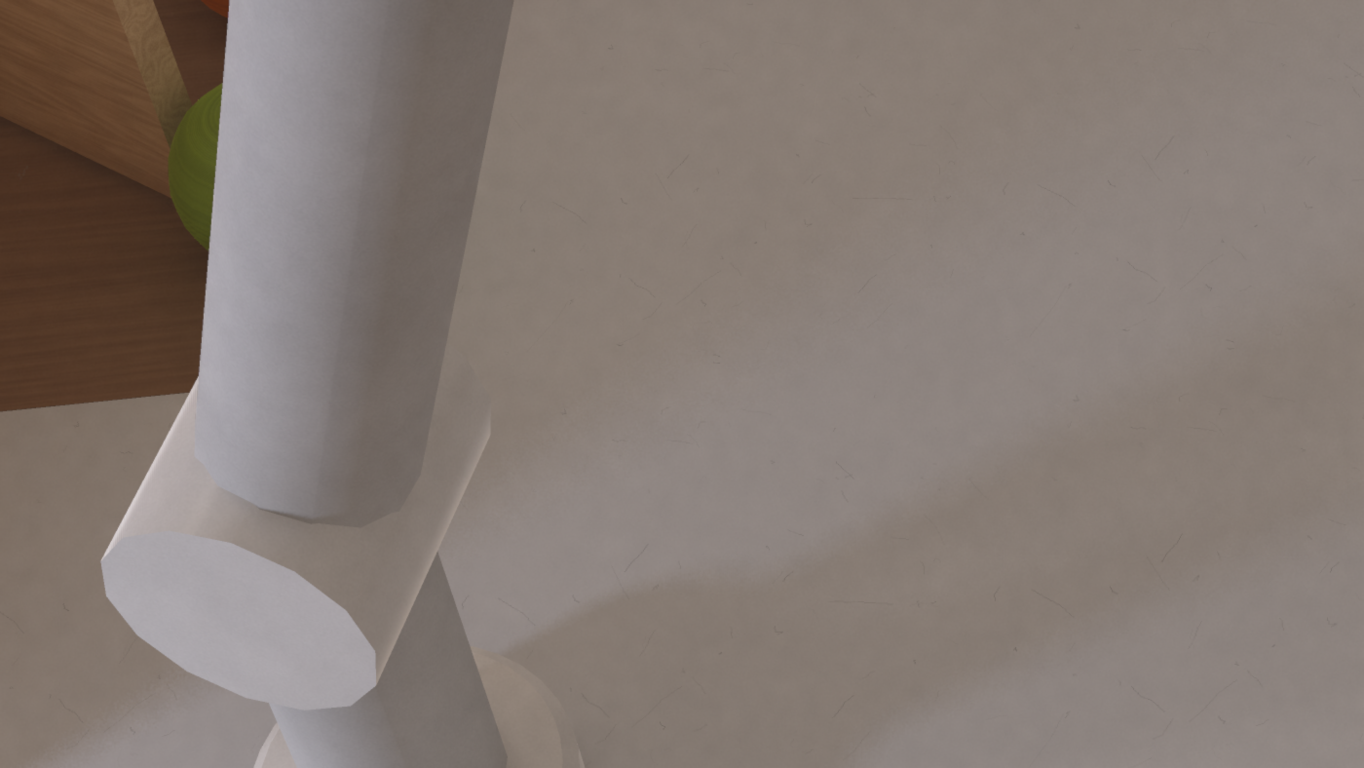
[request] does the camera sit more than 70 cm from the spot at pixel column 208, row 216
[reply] yep
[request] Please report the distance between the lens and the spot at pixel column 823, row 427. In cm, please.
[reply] 97.1 cm
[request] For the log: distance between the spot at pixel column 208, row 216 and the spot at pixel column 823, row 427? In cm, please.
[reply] 20.5 cm
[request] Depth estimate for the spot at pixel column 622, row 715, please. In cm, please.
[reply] 91.6 cm
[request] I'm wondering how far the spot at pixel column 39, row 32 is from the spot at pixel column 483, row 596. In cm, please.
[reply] 24.5 cm
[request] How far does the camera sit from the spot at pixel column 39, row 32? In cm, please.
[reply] 103.5 cm
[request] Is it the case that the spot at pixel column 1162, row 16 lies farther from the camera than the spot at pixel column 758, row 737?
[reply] yep
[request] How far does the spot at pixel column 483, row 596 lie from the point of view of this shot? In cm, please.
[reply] 94.9 cm
